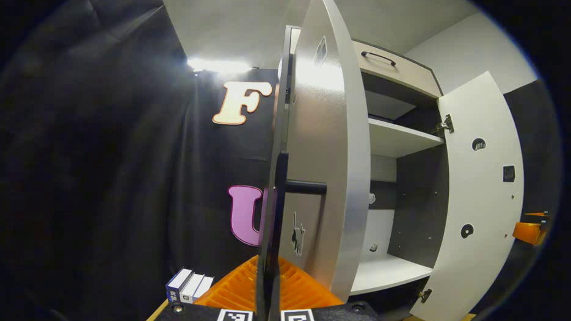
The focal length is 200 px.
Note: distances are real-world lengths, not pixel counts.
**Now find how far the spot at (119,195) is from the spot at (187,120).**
0.565 m

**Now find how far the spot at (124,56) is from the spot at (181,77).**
0.419 m

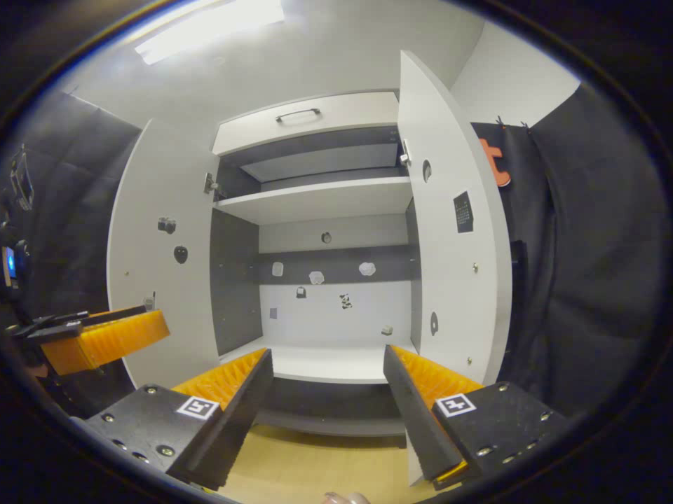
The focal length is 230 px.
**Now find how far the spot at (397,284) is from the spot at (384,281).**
0.039 m

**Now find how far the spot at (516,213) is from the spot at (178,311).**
1.083 m

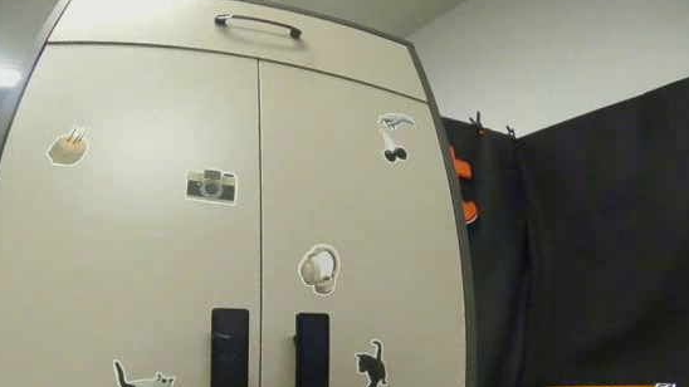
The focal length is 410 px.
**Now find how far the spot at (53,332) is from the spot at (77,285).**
0.048 m

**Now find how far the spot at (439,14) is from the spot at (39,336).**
2.389 m

